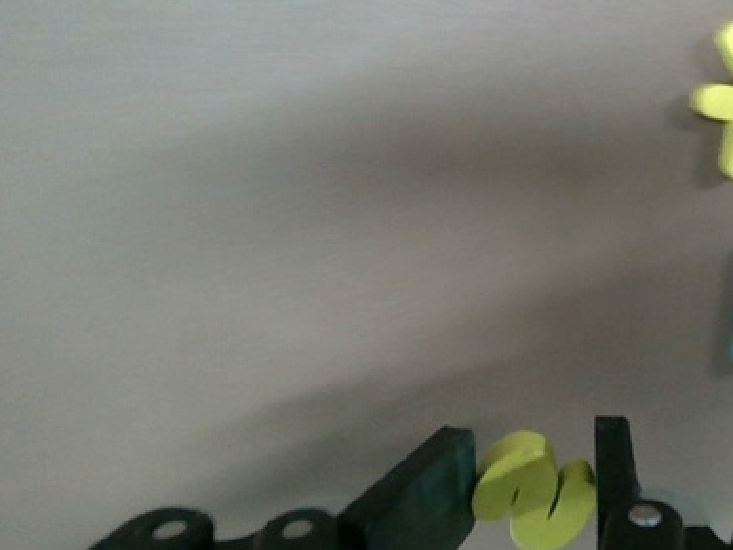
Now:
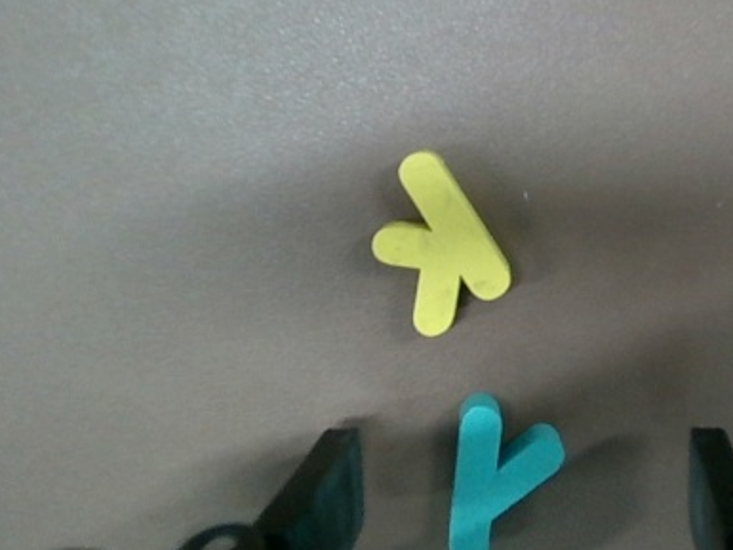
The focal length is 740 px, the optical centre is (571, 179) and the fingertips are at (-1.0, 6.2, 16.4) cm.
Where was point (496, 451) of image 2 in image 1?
out of view
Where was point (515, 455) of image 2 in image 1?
out of view
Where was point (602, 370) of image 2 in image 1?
out of view
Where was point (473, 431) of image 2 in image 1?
out of view
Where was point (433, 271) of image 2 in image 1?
out of view
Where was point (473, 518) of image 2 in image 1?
out of view
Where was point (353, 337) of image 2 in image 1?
[664, 182]
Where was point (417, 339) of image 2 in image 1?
[724, 183]
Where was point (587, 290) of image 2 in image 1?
out of view
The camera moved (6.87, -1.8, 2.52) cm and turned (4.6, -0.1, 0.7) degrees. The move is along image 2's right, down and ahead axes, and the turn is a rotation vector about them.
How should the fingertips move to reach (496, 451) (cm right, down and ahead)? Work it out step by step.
Same point in image 1: out of view, so can't triangulate
Estimated depth ≈ 15.1 cm
Right of the camera = (x - centre x) · depth / focal length = (496 - 571) · 15.1 / 740 = -1.5 cm
Down from the camera = (y - centre y) · depth / focal length = (451 - 179) · 15.1 / 740 = 5.6 cm
From the fingertips = (right, down, depth) - fingertips = (-1.5, 5.6, 15.1) - (-1.0, 6.2, 16.4) = (-0.5, -0.6, -1.3) cm
Between the fingers? yes
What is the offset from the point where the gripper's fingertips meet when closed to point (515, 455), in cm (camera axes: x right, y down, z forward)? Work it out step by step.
Same point in image 1: out of view, so can't triangulate
Estimated depth ≈ 15.2 cm
Right of the camera = (x - centre x) · depth / focal length = (515 - 571) · 15.2 / 740 = -1.2 cm
Down from the camera = (y - centre y) · depth / focal length = (455 - 179) · 15.2 / 740 = 5.7 cm
From the fingertips = (right, down, depth) - fingertips = (-1.2, 5.7, 15.2) - (-1.0, 6.2, 16.4) = (-0.2, -0.5, -1.2) cm
Between the fingers? yes
